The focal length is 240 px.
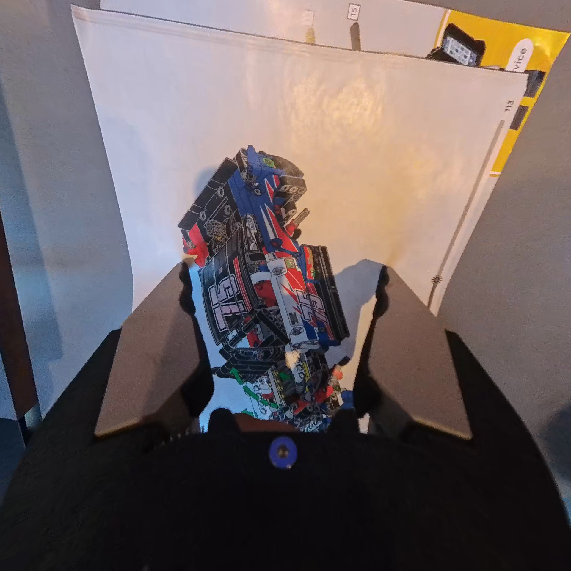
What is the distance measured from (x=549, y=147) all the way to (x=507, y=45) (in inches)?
2.04

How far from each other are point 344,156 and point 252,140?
0.046 meters

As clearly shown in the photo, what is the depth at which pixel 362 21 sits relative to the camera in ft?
0.325

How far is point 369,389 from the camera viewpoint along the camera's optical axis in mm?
69

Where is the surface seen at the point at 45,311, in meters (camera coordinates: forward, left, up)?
(0.161, 0.161, -0.017)

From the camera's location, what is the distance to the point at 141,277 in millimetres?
147

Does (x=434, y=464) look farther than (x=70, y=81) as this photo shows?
No

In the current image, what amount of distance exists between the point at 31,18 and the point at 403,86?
16.1 cm

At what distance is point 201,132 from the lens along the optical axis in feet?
0.376

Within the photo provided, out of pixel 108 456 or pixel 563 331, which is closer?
pixel 108 456

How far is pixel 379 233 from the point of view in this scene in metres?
0.136

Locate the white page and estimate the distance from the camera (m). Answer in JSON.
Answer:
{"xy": [216, 108], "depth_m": 0.110}

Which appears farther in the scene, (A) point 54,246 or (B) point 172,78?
(A) point 54,246

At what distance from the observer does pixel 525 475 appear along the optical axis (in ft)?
0.164

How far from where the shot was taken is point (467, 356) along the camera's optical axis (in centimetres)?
7.6

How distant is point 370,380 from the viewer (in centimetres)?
6.9

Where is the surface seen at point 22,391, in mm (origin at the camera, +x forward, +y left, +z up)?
(193, 212, -86)

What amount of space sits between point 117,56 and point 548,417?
0.371 metres
